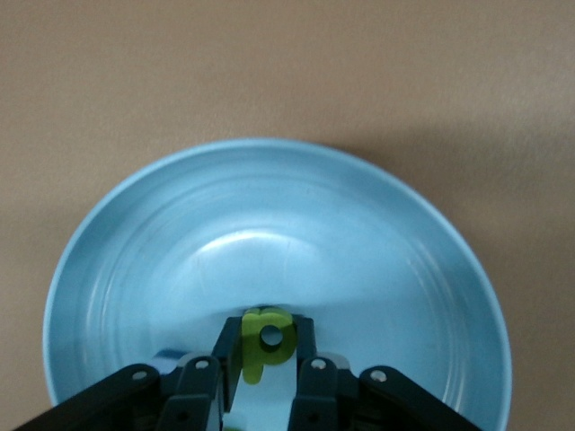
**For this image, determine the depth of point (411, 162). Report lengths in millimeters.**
154 mm.

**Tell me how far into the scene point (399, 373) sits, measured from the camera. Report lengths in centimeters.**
11.1 cm.

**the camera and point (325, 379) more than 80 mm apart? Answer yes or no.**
Yes.

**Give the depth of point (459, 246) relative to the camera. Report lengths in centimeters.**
12.9 cm.

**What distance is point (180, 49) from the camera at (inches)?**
6.2 in.

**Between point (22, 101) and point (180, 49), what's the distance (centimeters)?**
8.5 cm.

